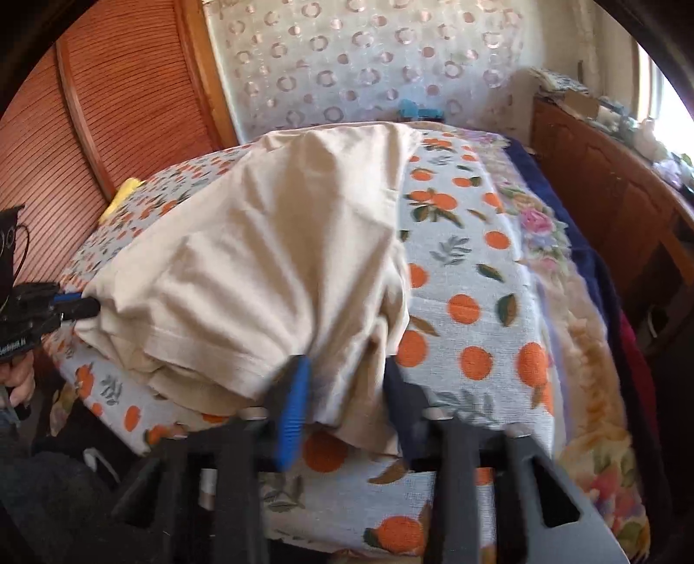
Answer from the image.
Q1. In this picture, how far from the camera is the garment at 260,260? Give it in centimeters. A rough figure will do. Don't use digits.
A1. fourteen centimetres

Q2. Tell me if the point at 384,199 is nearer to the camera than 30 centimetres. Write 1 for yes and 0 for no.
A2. 1

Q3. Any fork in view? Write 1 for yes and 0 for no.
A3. 0

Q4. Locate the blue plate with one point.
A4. not found

